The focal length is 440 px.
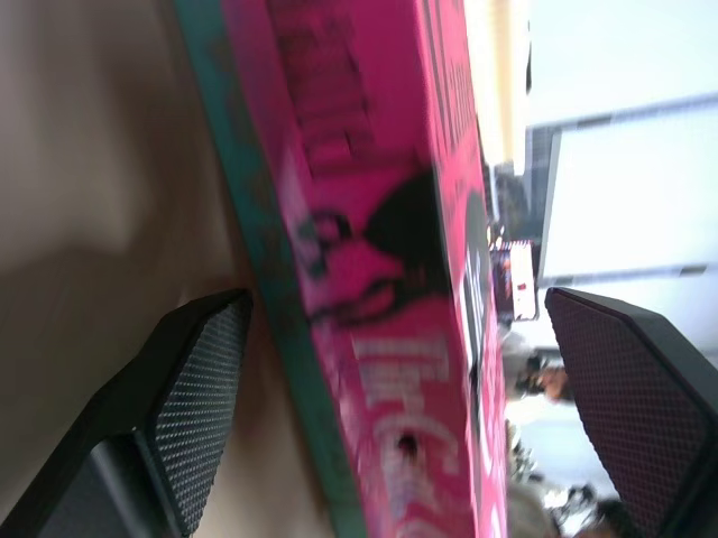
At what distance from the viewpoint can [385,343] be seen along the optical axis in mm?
95

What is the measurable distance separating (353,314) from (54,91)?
0.222 feet

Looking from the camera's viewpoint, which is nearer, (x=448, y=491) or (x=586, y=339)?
(x=586, y=339)

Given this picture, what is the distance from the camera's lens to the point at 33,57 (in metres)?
0.072

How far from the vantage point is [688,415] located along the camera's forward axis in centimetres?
5.9

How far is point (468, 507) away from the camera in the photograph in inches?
4.47

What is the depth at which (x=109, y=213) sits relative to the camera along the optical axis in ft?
0.273

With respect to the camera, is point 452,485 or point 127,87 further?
point 452,485

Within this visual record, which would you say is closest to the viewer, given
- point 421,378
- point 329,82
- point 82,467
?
point 82,467

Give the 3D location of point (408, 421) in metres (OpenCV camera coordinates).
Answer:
(0.012, 0.037, 0.106)

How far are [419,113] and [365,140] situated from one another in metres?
0.010

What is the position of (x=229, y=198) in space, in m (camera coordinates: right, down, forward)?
(-0.034, -0.019, 0.114)

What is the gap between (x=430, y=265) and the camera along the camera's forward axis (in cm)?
8.2

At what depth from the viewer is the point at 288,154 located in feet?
0.267

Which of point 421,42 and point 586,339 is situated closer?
point 421,42

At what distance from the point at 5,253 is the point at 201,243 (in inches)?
1.65

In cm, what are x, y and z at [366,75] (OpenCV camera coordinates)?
(0.1, -3.1, 7.1)

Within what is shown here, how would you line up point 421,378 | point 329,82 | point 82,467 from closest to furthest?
point 82,467 < point 329,82 < point 421,378

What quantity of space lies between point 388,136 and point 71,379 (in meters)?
0.068

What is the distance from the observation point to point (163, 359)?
0.068 m

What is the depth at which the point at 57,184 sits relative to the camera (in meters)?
0.075

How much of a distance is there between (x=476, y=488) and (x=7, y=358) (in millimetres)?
105
